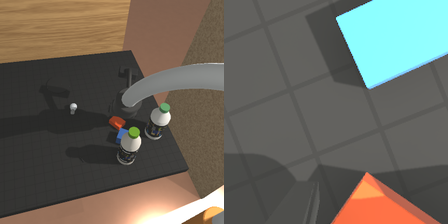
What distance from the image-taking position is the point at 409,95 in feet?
0.592

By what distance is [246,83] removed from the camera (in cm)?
18.9

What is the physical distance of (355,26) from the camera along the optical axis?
0.168 meters

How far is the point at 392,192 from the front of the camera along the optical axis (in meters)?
0.177

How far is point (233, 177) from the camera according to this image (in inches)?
7.50

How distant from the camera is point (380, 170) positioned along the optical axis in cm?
18.2

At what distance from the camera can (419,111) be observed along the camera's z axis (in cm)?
18.0

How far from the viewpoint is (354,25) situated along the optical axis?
168 millimetres
